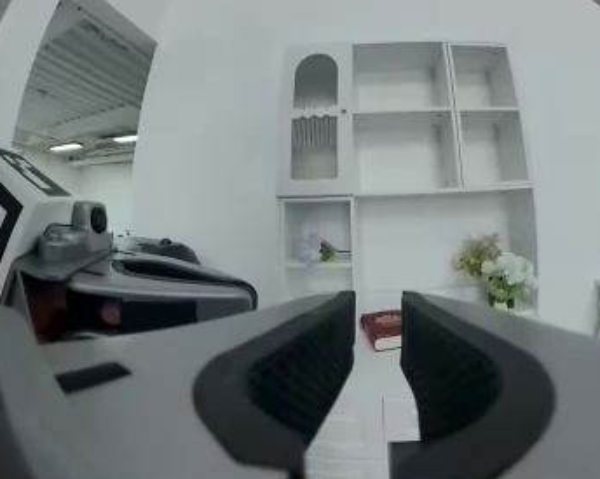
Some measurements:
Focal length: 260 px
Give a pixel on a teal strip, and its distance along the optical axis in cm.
not in view
How far into the scene is pixel (517, 204), counting from the camera?
87.0 cm
What's the camera depth reading for the red book at (382, 330)?
88.2 cm
Find a flower vase. Give the pixel, then the depth in cm.
(504, 274), 63.6 cm
From where this photo was taken, how far away is pixel (215, 33)?
137.9 cm
